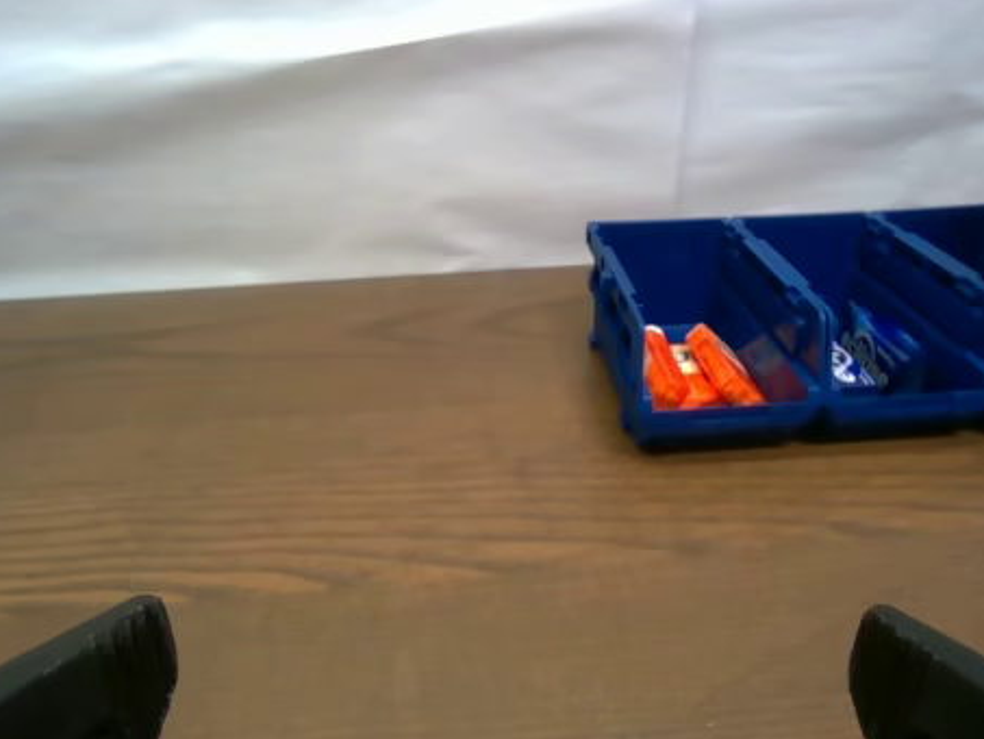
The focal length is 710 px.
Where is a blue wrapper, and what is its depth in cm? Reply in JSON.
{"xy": [887, 351], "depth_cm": 41.2}
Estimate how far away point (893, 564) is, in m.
0.322
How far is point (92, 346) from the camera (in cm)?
51.7
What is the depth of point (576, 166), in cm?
57.2
